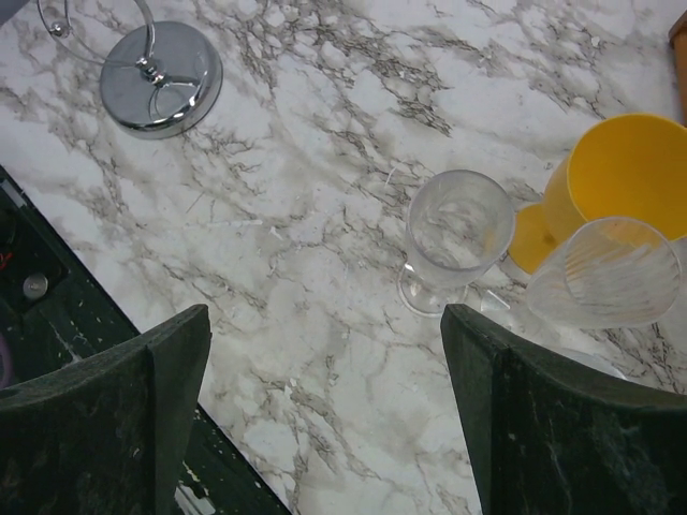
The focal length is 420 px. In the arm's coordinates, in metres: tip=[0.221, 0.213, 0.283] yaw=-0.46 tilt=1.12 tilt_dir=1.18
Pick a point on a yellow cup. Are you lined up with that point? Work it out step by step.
Yellow cup: at (626, 168)
Where the gripper would land, going straight down: (373, 343)
Offset right in the picture ≈ 0.179 m
Offset up in the picture ≈ 0.105 m
Picture right, in the arm's axes = (cos(yaw), sin(yaw)) = (cos(-0.46), sin(-0.46)) = (0.896, -0.444)
Picture up, in the arm's axes = (-sin(yaw), cos(yaw)) = (0.444, 0.896)
Move = offset right × picture right + offset up × picture up = 0.179 × (0.896, -0.444) + 0.105 × (0.444, 0.896) = (0.207, 0.015) m
Target = tip + move = (0.221, 0.213) + (0.207, 0.015) = (0.428, 0.228) m
Length of the move = √(0.207² + 0.015²) = 0.208 m
Lined up (within 0.02 m)? 0.208 ≥ 0.02, so no
